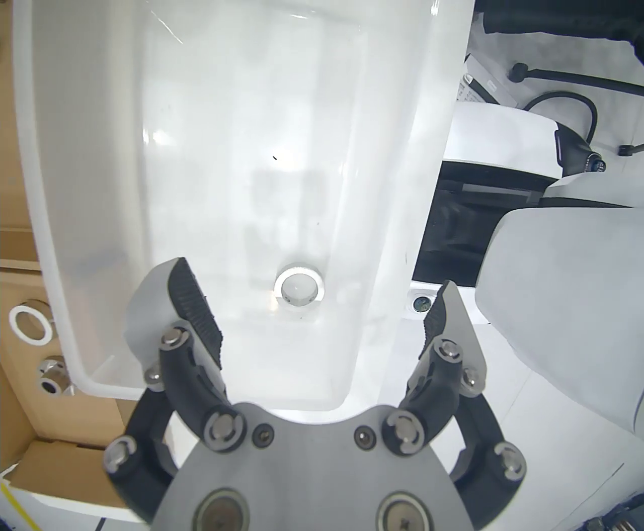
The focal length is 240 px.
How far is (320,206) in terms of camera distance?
22.3cm

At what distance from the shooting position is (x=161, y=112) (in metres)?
0.187

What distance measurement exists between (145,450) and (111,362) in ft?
0.519

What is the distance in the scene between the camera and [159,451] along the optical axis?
0.068 meters

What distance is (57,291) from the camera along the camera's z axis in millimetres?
140

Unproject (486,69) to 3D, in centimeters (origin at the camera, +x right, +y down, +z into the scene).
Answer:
(59.4, -68.6, 76.3)

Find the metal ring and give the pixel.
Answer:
(300, 290)

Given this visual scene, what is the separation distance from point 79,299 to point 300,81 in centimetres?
22.9

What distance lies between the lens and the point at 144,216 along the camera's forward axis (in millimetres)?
214

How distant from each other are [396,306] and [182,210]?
0.237 m

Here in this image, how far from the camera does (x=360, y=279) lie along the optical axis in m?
0.252

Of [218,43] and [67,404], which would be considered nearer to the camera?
[218,43]

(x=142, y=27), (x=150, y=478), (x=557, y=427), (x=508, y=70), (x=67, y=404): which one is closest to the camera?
(x=150, y=478)

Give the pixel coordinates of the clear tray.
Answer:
(35, 200)

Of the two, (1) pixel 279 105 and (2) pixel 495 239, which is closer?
(1) pixel 279 105

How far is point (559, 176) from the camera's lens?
0.563 metres

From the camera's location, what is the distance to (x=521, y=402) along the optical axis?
4.897ft

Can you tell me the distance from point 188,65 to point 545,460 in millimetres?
3217

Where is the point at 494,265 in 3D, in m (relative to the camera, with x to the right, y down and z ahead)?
(0.221, -0.005, 0.285)
